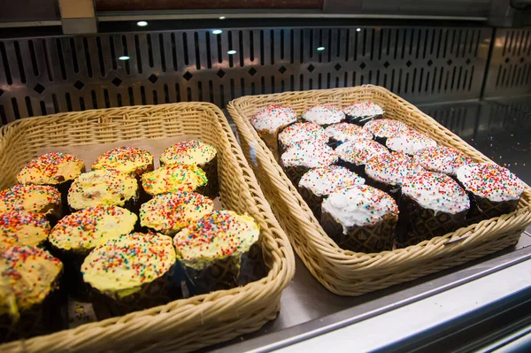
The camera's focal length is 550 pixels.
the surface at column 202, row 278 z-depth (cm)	50
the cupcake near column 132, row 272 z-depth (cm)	48
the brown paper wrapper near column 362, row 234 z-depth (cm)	53
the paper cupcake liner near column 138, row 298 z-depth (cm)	47
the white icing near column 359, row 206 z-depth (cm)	54
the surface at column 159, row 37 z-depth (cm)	71
